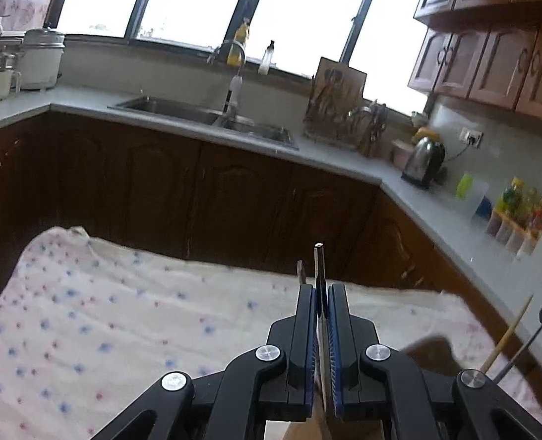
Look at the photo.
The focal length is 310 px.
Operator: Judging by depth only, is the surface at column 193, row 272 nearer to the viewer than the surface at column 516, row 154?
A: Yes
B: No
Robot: A
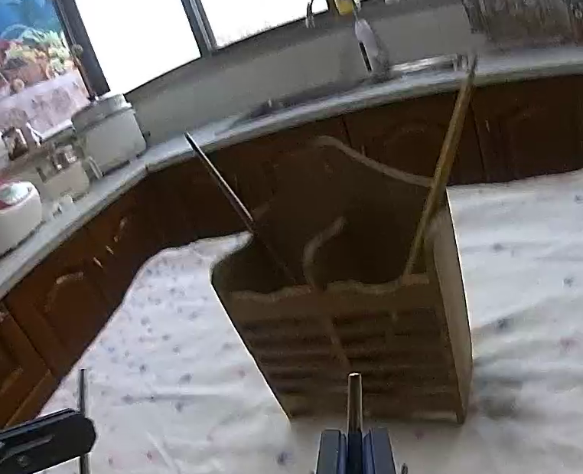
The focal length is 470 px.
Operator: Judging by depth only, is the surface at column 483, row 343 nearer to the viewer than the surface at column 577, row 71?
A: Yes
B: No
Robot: A
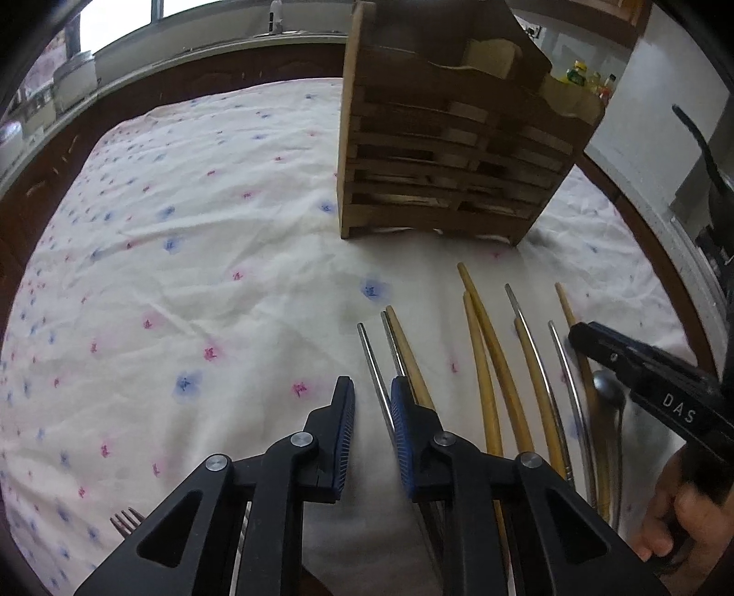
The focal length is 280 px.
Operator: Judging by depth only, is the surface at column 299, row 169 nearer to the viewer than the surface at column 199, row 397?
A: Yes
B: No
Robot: B
